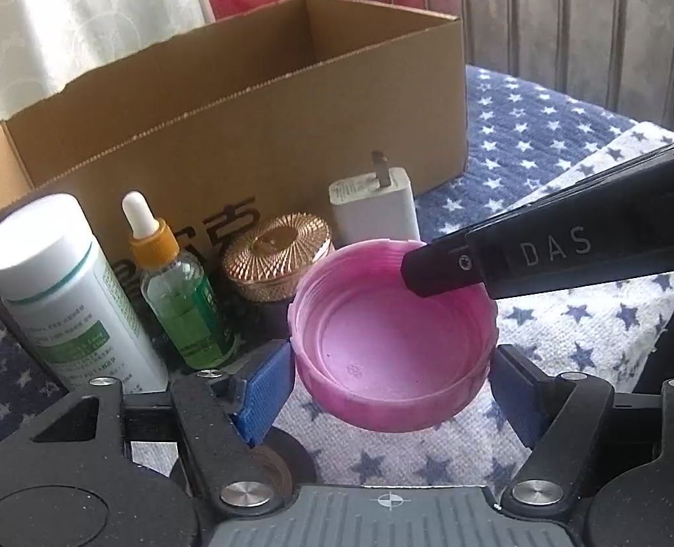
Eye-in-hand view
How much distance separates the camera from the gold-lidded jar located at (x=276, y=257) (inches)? 8.9
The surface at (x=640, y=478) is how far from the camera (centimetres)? 5.8
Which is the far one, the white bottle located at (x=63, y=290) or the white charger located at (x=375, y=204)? white charger
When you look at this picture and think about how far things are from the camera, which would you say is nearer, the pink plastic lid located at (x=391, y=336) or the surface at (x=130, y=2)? pink plastic lid located at (x=391, y=336)
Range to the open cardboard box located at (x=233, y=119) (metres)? 0.221
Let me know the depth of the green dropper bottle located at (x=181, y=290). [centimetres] 21.6
